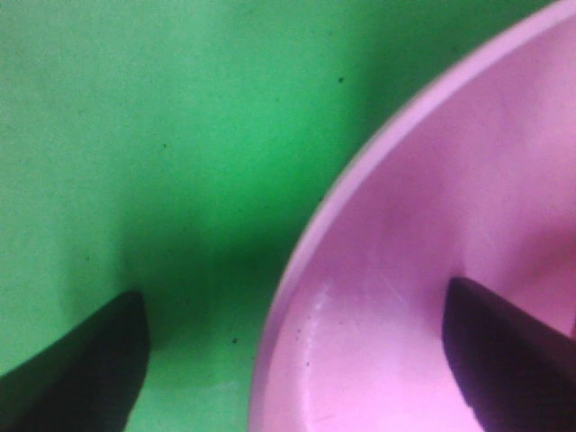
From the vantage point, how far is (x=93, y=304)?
0.117m

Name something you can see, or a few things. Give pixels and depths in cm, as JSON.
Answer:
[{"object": "pink plate", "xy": [433, 198], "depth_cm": 10.8}]

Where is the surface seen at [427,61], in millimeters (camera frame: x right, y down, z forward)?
(32, -32, 105)

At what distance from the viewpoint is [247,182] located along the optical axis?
0.362 feet

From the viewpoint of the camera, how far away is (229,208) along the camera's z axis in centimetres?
11.2

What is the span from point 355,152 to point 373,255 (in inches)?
1.01

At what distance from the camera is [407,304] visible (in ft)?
0.379

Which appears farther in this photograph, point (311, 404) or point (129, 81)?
point (311, 404)

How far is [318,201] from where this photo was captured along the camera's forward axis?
113 millimetres

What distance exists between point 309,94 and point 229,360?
7.5 centimetres

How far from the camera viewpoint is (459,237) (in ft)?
0.366

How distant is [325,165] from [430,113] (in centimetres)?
2.7

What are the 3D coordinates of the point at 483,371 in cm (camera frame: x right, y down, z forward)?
(3.8, 3.4, 8.9)

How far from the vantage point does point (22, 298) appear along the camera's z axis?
116 millimetres

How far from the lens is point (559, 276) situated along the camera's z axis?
11.6 cm

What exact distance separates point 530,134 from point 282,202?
0.060 metres
